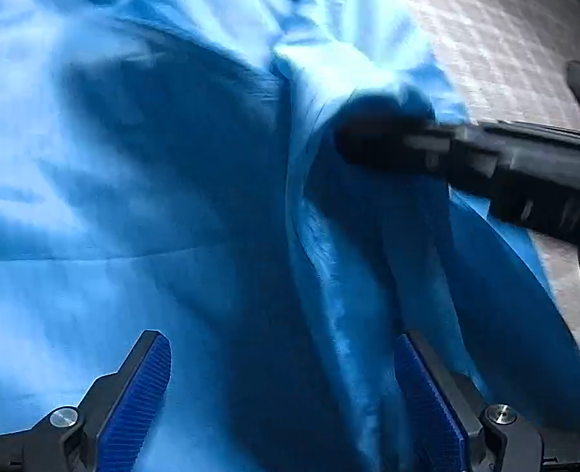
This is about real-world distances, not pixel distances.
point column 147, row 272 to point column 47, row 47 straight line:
10.7 cm.
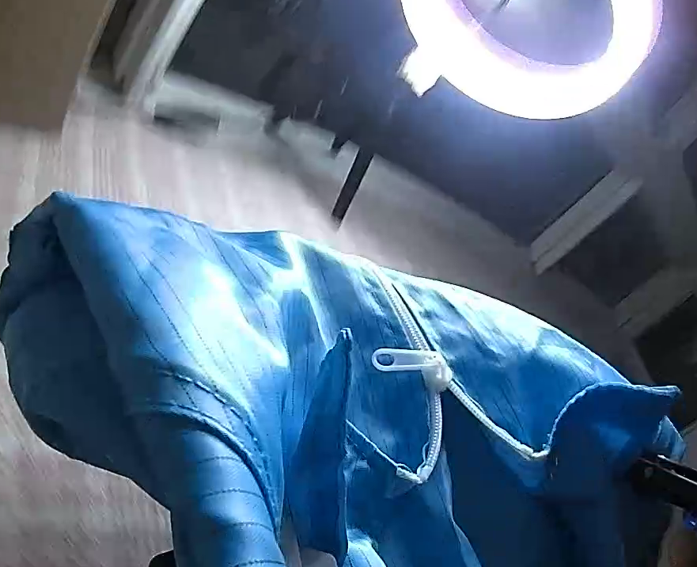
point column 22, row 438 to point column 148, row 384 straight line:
23.7 cm.
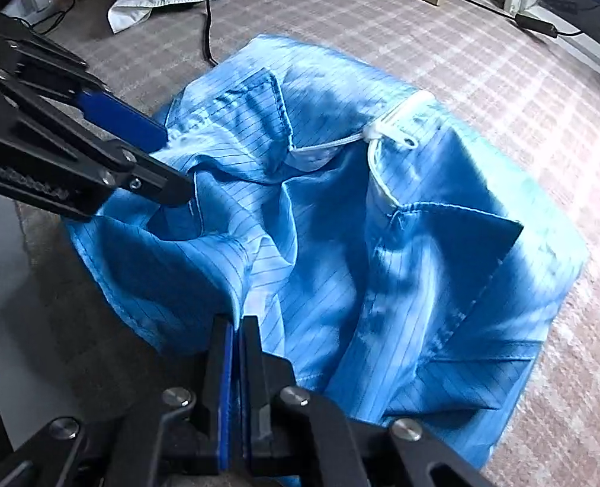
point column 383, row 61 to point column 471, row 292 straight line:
27.4 cm.
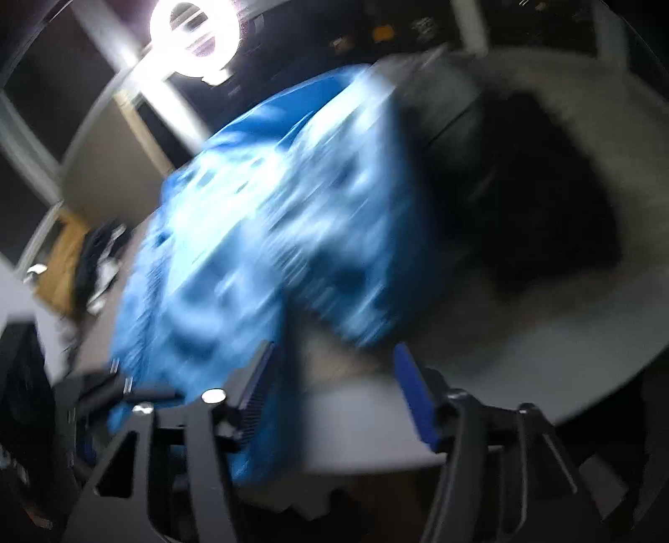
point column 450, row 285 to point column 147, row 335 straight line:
39.0 cm.
